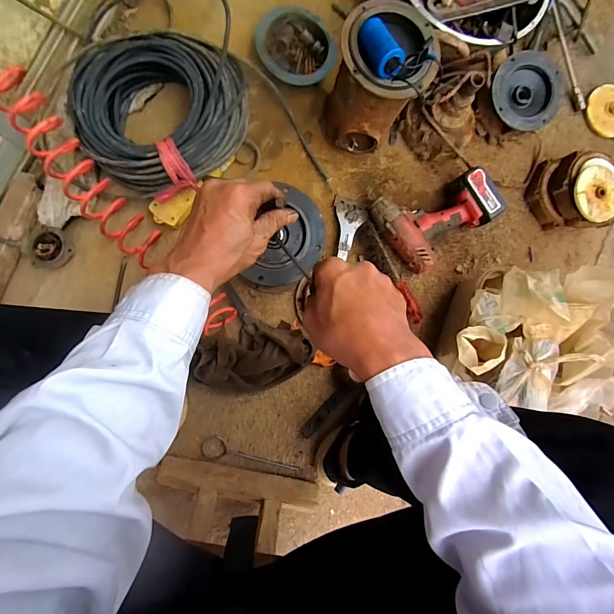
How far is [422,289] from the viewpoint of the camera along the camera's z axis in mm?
718

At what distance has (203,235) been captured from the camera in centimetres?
31.4

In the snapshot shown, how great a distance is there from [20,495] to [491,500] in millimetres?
275

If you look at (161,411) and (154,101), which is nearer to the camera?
(161,411)

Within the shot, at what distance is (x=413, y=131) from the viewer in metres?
0.703

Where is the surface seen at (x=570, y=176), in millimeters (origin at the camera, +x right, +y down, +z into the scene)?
(518, -257, 705)

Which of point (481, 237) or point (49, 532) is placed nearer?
point (49, 532)

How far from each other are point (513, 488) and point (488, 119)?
77.3 cm

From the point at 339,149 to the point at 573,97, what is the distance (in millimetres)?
549

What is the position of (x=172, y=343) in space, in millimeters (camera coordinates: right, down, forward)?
(-107, 29, 286)

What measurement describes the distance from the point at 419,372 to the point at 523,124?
0.691 m

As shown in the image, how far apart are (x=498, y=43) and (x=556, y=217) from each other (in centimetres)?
34.5

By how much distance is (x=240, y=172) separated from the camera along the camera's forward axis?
0.671m

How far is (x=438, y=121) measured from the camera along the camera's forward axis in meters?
0.674

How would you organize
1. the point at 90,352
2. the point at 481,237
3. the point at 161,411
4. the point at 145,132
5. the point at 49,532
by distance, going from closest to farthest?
the point at 49,532
the point at 90,352
the point at 161,411
the point at 145,132
the point at 481,237

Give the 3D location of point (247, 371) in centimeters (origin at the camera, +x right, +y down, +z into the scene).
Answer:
(-10.6, 11.6, 63.7)

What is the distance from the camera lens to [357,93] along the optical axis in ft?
1.828

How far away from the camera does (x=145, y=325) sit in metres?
0.275

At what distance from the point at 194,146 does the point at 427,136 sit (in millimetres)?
436

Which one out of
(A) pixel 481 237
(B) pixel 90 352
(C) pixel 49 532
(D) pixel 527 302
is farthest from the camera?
(A) pixel 481 237

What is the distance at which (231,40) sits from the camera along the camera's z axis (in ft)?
2.226

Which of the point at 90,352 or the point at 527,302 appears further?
the point at 527,302

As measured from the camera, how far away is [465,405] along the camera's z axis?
0.239 metres
